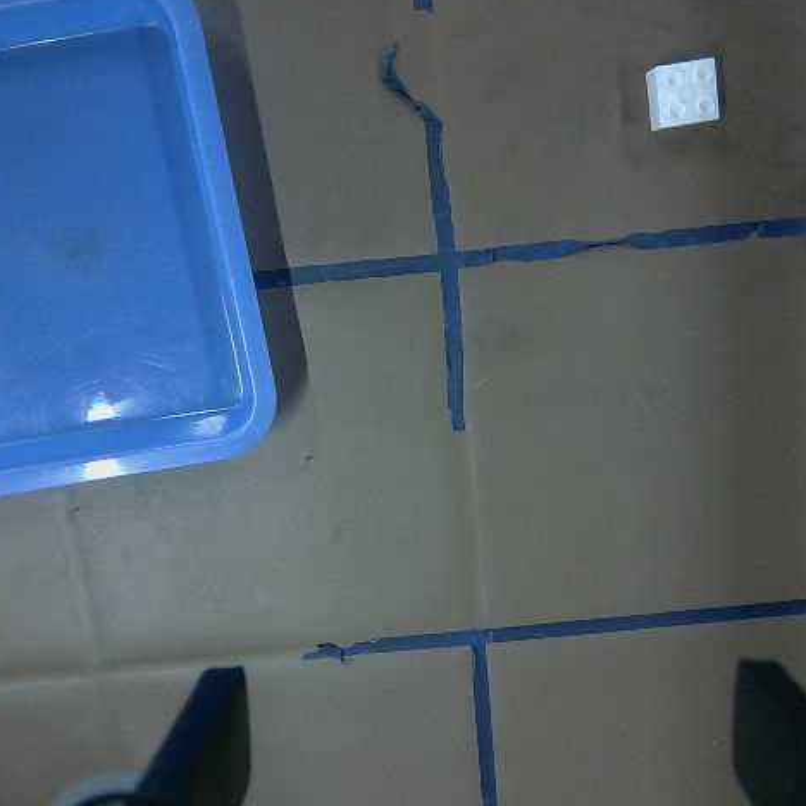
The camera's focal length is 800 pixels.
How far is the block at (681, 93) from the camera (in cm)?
42.4
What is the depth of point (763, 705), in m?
0.132
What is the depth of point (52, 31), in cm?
42.1
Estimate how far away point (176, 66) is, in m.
0.433
